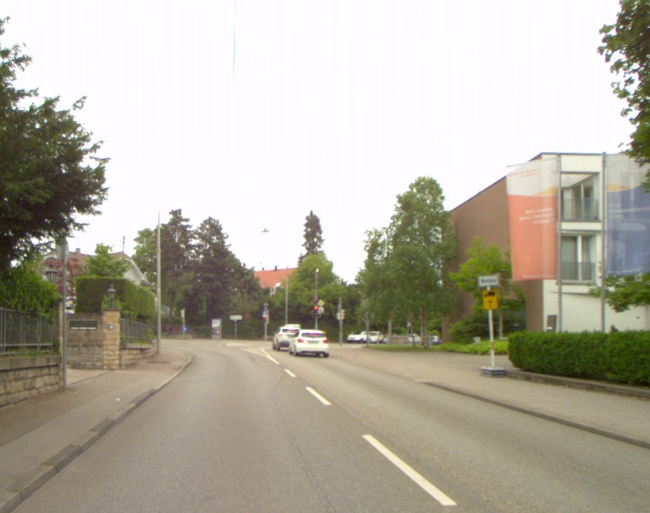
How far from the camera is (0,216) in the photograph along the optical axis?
7762mm

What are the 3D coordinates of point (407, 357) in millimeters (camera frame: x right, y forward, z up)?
(3920, 29001, -5254)

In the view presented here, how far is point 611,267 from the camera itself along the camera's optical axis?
2038 cm

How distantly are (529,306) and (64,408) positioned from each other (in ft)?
88.1

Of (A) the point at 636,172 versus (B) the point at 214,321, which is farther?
(B) the point at 214,321

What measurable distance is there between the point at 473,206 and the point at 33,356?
33434 millimetres

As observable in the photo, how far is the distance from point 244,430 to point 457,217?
3565cm

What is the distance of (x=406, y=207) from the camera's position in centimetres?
3939

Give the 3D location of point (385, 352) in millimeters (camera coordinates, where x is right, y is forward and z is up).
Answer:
(3330, 33922, -5875)

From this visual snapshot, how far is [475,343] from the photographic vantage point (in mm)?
31642

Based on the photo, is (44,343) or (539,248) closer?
(44,343)

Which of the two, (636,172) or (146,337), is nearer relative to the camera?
(636,172)

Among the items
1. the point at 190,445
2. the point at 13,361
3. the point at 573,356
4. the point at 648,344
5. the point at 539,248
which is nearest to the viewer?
the point at 190,445

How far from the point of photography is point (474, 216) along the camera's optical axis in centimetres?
3933

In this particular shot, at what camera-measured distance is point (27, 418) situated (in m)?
8.39

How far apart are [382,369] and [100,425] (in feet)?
49.1

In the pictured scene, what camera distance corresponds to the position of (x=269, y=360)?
25.1 m

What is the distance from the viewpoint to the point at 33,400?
9.83 metres

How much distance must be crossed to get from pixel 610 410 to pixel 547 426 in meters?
2.22

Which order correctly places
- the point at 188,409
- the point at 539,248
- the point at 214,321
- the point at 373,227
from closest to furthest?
the point at 188,409
the point at 539,248
the point at 373,227
the point at 214,321

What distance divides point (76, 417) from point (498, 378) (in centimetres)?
1298

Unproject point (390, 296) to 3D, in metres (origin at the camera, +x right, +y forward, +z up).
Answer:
(3.81, 36.88, -2.72)

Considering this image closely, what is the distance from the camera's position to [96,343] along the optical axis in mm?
17706
